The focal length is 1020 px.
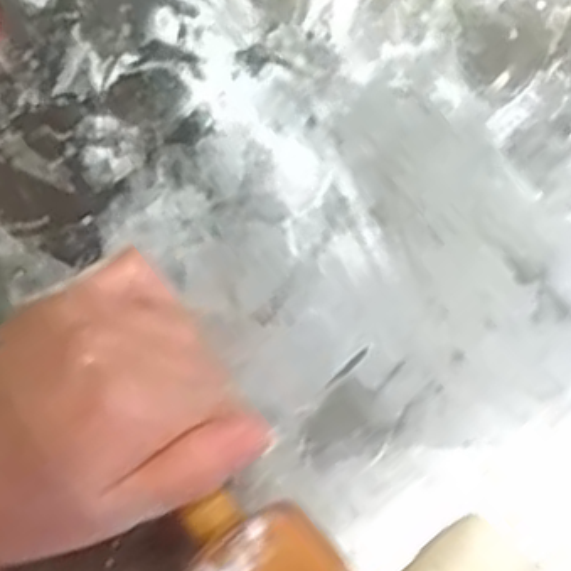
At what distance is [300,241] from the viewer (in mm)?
452

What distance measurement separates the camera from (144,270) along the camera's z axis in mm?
375

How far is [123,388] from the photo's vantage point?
332mm

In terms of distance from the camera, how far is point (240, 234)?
1.499ft

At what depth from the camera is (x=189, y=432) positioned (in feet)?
1.112

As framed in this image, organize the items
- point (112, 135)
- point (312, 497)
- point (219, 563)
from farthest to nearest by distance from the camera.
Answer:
point (112, 135), point (312, 497), point (219, 563)

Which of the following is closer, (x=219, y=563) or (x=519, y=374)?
(x=219, y=563)

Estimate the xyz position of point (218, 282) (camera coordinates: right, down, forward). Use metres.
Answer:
(-0.029, -0.001, 0.446)

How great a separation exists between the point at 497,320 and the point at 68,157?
0.215 metres

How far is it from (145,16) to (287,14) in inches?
2.87

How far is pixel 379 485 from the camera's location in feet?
1.311

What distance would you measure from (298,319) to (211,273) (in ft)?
0.148

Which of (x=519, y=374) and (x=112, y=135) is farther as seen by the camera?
(x=112, y=135)

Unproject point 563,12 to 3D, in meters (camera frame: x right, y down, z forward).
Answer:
(0.138, -0.136, 0.502)

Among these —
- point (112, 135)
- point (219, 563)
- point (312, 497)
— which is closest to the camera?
point (219, 563)

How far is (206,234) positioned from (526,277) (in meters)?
0.143

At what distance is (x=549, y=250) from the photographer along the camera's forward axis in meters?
0.442

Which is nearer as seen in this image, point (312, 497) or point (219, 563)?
point (219, 563)

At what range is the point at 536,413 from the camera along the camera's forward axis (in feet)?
1.341

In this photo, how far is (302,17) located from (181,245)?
0.141 metres

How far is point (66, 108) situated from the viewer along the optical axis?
1.634 feet

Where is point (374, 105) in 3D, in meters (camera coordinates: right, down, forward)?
(0.043, -0.086, 0.485)

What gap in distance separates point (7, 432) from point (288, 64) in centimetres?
24.7
